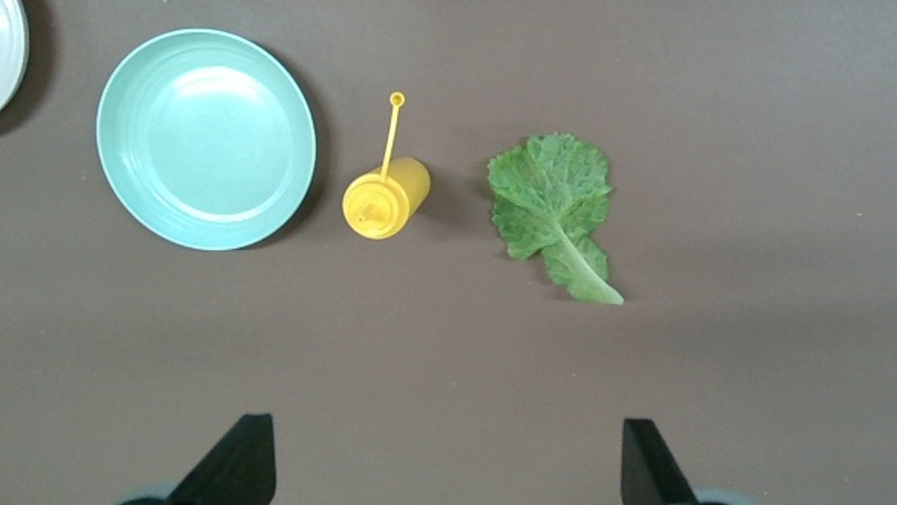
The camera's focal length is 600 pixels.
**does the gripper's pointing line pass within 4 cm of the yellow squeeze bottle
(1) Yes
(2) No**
2

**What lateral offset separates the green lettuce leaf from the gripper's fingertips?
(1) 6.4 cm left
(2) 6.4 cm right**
2

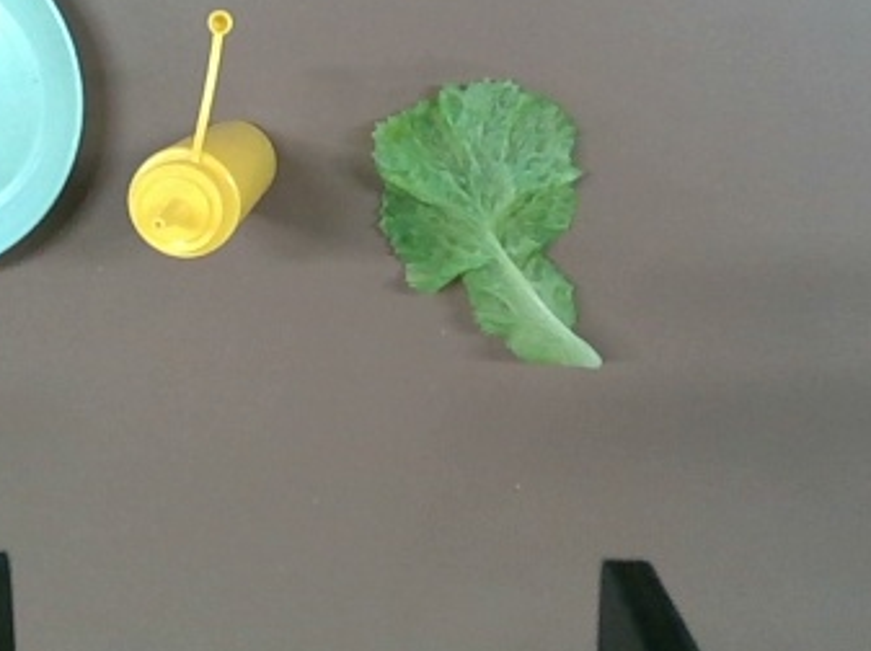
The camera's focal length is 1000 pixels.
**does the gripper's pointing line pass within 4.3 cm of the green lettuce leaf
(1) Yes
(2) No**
2

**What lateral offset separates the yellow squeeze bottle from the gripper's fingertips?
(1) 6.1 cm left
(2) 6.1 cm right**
1

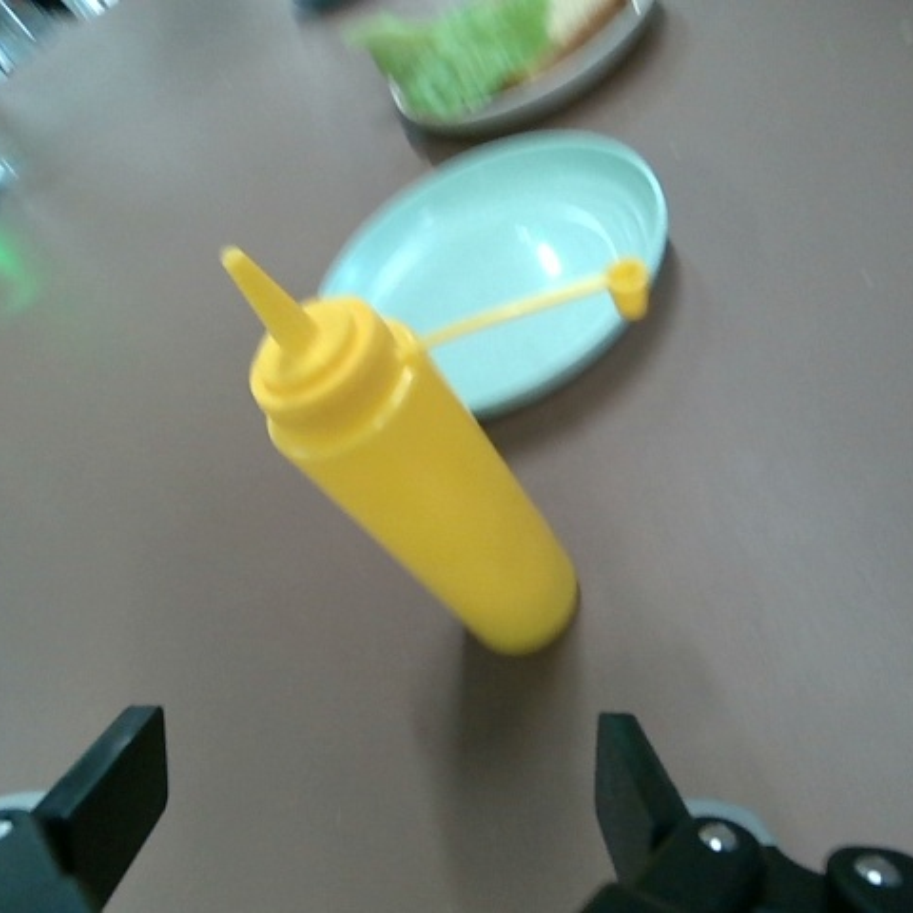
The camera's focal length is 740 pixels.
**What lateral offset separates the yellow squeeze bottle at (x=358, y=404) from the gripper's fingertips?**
0.8 cm left.

